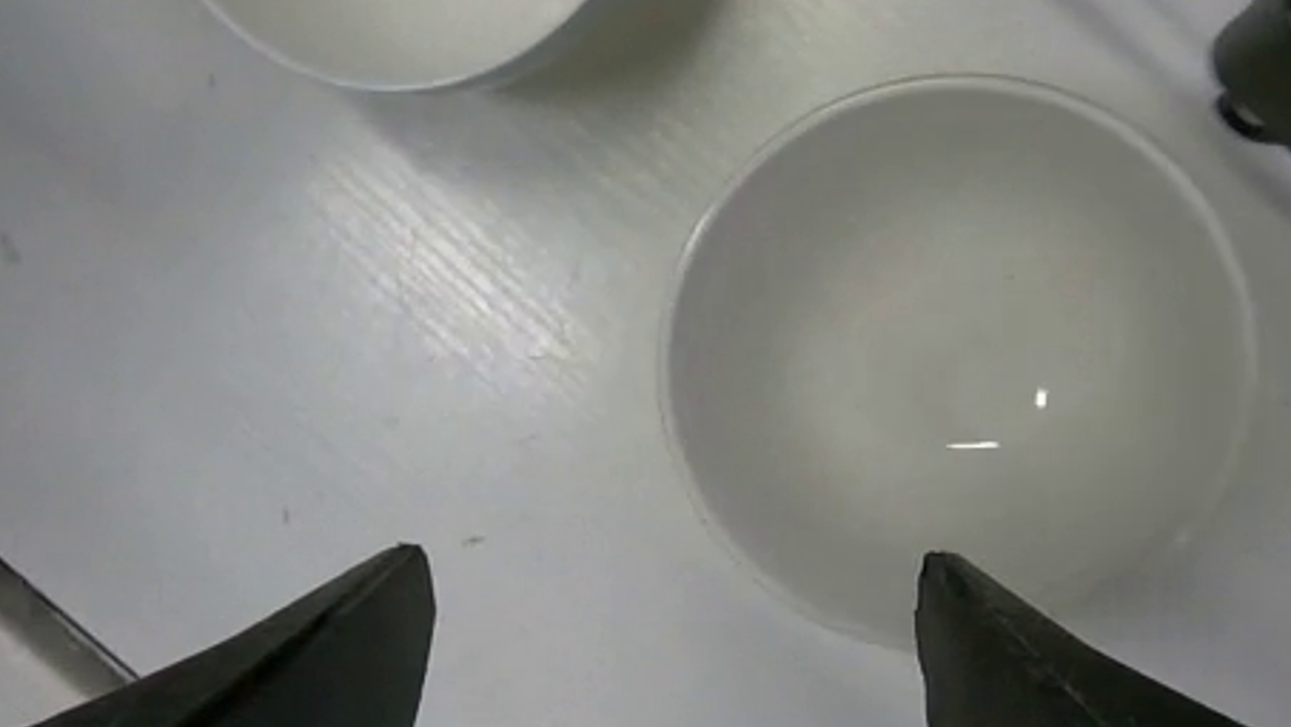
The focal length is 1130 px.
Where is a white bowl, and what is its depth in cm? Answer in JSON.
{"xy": [956, 340], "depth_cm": 29.6}
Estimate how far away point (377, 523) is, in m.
0.329
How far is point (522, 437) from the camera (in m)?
0.318
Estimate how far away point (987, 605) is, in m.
0.118
